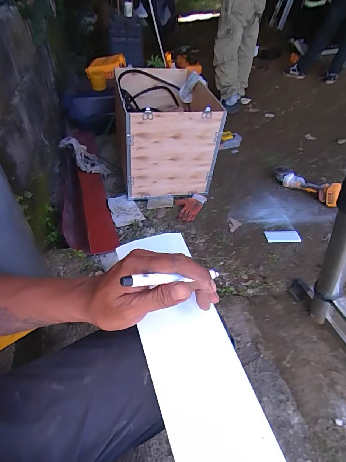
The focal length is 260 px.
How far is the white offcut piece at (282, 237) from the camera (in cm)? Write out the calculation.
Endpoints: (265, 237), (300, 236)
Real span ≈ 17.2 cm
Span in pixels = √((300 - 265)² + (237 - 236)²) = 35 px
Distance = focal length × real span / span in pixels = 260 × 17.2 / 35 = 127.8 cm
